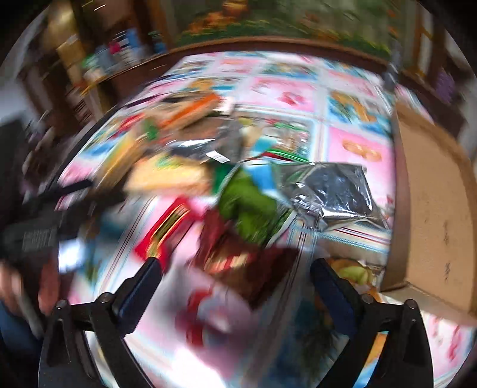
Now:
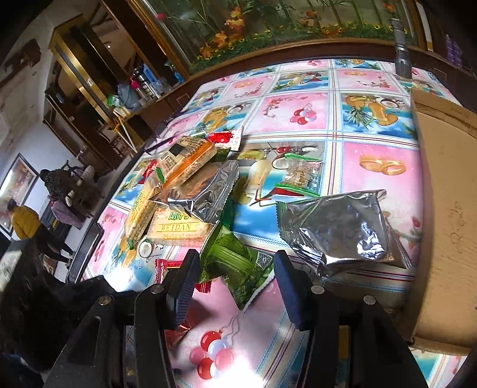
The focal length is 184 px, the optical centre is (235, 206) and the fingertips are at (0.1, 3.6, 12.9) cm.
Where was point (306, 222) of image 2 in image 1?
[303, 179]
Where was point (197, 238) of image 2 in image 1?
[193, 185]
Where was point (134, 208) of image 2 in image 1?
[109, 158]
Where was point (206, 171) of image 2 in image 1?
[203, 123]
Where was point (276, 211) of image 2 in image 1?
[270, 169]
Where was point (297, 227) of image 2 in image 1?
[294, 183]
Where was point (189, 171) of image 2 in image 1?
[191, 117]
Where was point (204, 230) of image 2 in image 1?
[203, 176]
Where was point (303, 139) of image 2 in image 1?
[292, 116]
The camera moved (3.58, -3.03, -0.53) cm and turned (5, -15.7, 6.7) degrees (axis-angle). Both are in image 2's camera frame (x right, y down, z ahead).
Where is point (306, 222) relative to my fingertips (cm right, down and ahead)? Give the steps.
Same point in image 1: (303, 179)
Lens distortion: small
Without the rotation = (303, 179) rotated by (-5, 15.7, -6.7) degrees = (364, 180)
Disparity in x = 364 - 306 = 58 px
Pixels from centre = 364 - 235 = 129 px
Depth = (focal length × move right - pixels from centre × move ahead) / disparity = (184 × 3.58 - 129 × (-0.53)) / 58 = (658.72 - (-68.37)) / 58 = 727.09 / 58 = 12.5 cm
Right of the camera ≈ 5.2 cm
Down from the camera ≈ 1.2 cm
Offset = (right, down, depth) - fingertips = (5.2, 1.2, 12.5) - (0.1, 3.6, 12.9) = (5.1, -2.4, -0.4) cm
Would closing now pinch that exact spot? no
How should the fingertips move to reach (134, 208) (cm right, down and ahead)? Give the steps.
Same point in image 1: (109, 158)
Lens distortion: too large to triangulate
Estimated depth ≈ 22.7 cm
Right of the camera ≈ -13.9 cm
Down from the camera ≈ 0.3 cm
Offset = (right, down, depth) - fingertips = (-13.9, 0.3, 22.7) - (0.1, 3.6, 12.9) = (-14.0, -3.3, 9.8) cm
Would closing now pinch that exact spot? no
